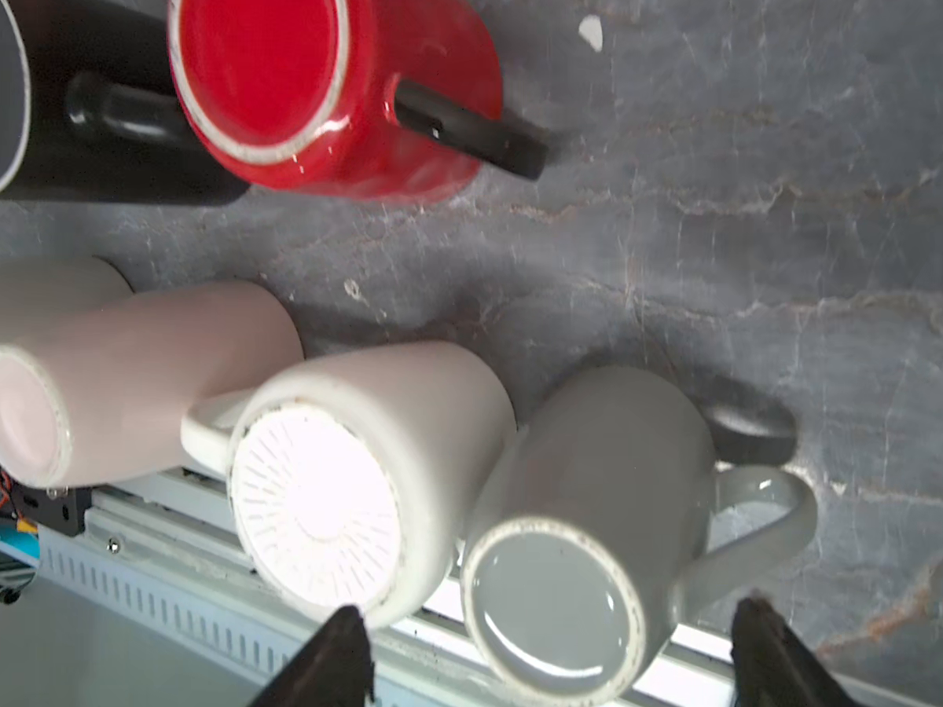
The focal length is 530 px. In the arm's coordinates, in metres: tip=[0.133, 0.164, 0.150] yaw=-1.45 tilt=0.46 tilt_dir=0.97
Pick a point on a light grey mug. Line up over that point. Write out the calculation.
Light grey mug: pixel (581, 532)
Going straight down, the gripper lands at: (613, 496)
Gap right in the image ≈ -0.005 m
Gap up in the image ≈ -0.004 m
Image right, in the arm's axes = (cos(yaw), sin(yaw)) = (cos(-1.45), sin(-1.45)) = (0.121, -0.993)
Image up, in the arm's axes = (-sin(yaw), cos(yaw)) = (0.993, 0.121)
Move = gap right × image right + gap up × image up = -0.005 × (0.121, -0.993) + (-0.004) × (0.993, 0.121) = (-0.005, 0.004) m
Target = tip + move = (0.133, 0.164) + (-0.005, 0.004) = (0.128, 0.168) m
Distance to move = √((-0.005)² + 0.004²) = 0.006 m
Already lined up (within 0.02 m)? 0.006 < 0.02, so yes
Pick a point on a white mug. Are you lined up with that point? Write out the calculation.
White mug: pixel (343, 484)
Going straight down, the gripper lands at: (613, 496)
Gap right in the image ≈ -0.090 m
Gap up in the image ≈ -0.009 m (measured in the arm's xy plane; from this camera angle, the point appears above the landing spot)
Image right, in the arm's axes = (cos(yaw), sin(yaw)) = (cos(-1.45), sin(-1.45)) = (0.121, -0.993)
Image up, in the arm's axes = (-sin(yaw), cos(yaw)) = (0.993, 0.121)
Move = gap right × image right + gap up × image up = -0.090 × (0.121, -0.993) + (-0.009) × (0.993, 0.121) = (-0.020, 0.088) m
Target = tip + move = (0.133, 0.164) + (-0.020, 0.088) = (0.113, 0.252) m
Distance to move = √((-0.020)² + 0.088²) = 0.090 m
Lined up (within 0.02 m)? 0.090 ≥ 0.02, so no
